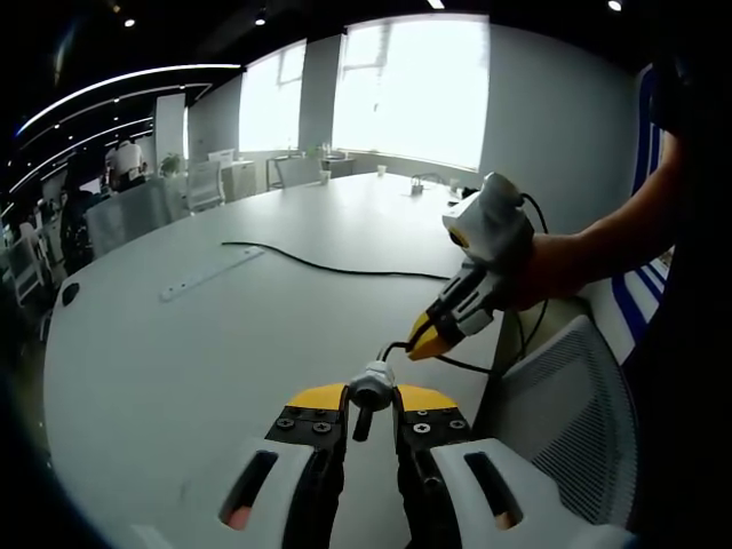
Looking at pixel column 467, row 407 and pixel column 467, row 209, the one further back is pixel column 467, row 407.
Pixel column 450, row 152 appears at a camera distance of 218.5 centimetres.
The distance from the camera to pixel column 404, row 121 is 229.2 centimetres.
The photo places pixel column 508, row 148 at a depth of 174.3 centimetres.
